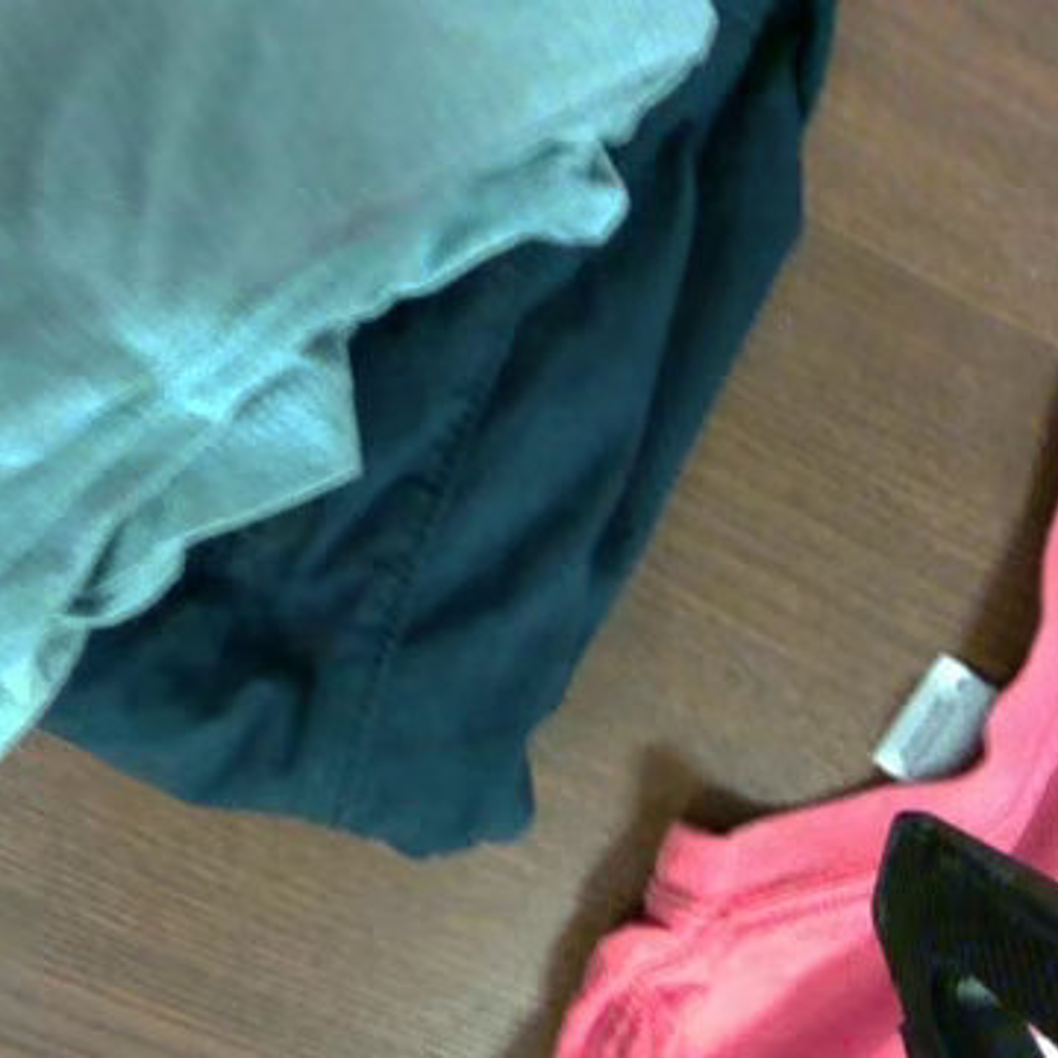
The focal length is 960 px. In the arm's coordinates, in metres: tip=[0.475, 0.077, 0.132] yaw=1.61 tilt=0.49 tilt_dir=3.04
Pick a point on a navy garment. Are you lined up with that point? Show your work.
Navy garment: pixel (333, 686)
Where the gripper would land: (383, 715)
Offset right in the image ≈ -0.010 m
Offset up in the image ≈ 0.005 m
Image right, in the arm's axes = (cos(yaw), sin(yaw)) = (cos(1.61), sin(1.61)) = (-0.039, 0.999)
Image up, in the arm's axes = (-sin(yaw), cos(yaw)) = (-0.999, -0.039)
Move = offset right · image right + offset up · image up = -0.010 · (-0.039, 0.999) + 0.005 · (-0.999, -0.039) = (-0.005, -0.010) m
Goal = tip + move = (0.475, 0.077) + (-0.005, -0.010) = (0.470, 0.067) m
Distance to move = √((-0.005)² + (-0.010)²) = 0.011 m
Lined up (within 0.02 m)? 0.011 < 0.02, so yes
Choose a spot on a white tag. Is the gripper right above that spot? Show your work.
White tag: pixel (933, 739)
Where the gripper would land: (383, 715)
Offset right in the image ≈ 0.143 m
Offset up in the image ≈ -0.015 m
Image right, in the arm's axes = (cos(yaw), sin(yaw)) = (cos(1.61), sin(1.61)) = (-0.039, 0.999)
Image up, in the arm's axes = (-sin(yaw), cos(yaw)) = (-0.999, -0.039)
Move = offset right · image right + offset up · image up = 0.143 · (-0.039, 0.999) + (-0.015) · (-0.999, -0.039) = (0.009, 0.143) m
Goal = tip + move = (0.475, 0.077) + (0.009, 0.143) = (0.484, 0.220) m
Distance to move = √(0.009² + 0.143²) = 0.143 m
Lined up (within 0.02 m)? 0.143 ≥ 0.02, so no
